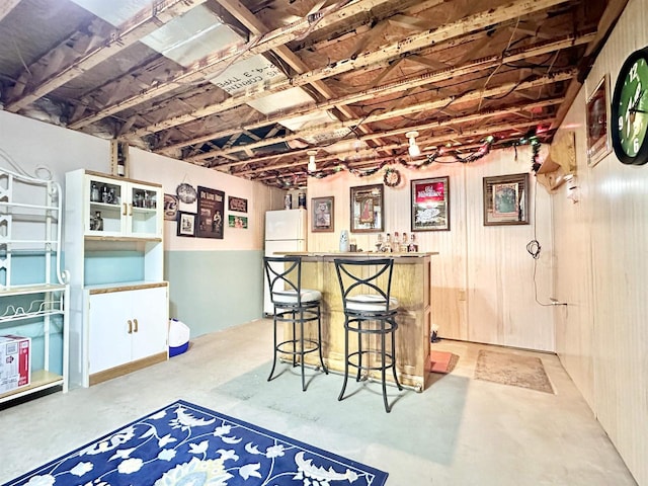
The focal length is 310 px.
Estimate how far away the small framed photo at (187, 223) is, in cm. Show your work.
Endpoints: (186, 211), (186, 236)
Real size ≈ 36.0 cm
Size in pixels = 236 - 211 = 25 px
Distance = focal length · real size / size in pixels = 310 · 36.0 / 25 = 446.4 cm
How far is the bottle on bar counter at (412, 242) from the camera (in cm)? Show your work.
Endpoints: (413, 232), (412, 252)
Real size ≈ 28.8 cm
Size in pixels = √((413 - 412)² + (252 - 232)²) = 20 px
Distance = focal length · real size / size in pixels = 310 · 28.8 / 20 = 446.4 cm
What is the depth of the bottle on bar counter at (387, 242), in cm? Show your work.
Endpoints: (388, 232), (386, 252)
Real size ≈ 30.5 cm
Size in pixels = √((388 - 386)² + (252 - 232)²) = 20 px
Distance = focal length · real size / size in pixels = 310 · 30.5 / 20 = 472.8 cm
